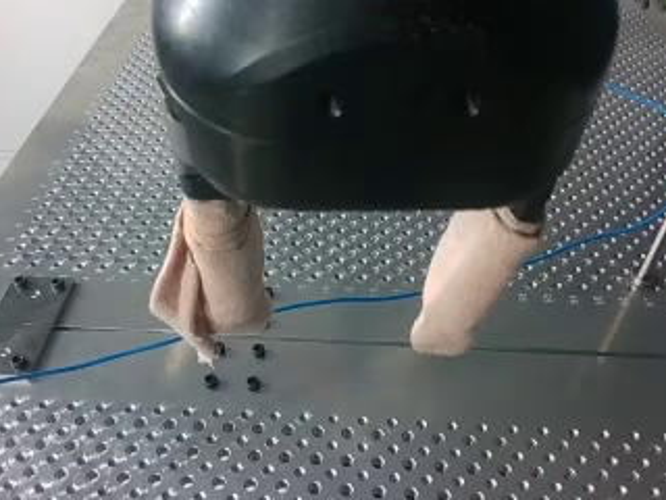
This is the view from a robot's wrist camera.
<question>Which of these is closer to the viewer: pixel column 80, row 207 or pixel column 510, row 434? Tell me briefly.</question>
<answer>Pixel column 510, row 434 is closest.</answer>
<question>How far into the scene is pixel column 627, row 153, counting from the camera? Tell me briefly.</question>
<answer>That's 67.6 centimeters.</answer>
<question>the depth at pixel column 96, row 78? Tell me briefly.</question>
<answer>The camera is 77.7 centimeters from pixel column 96, row 78.</answer>
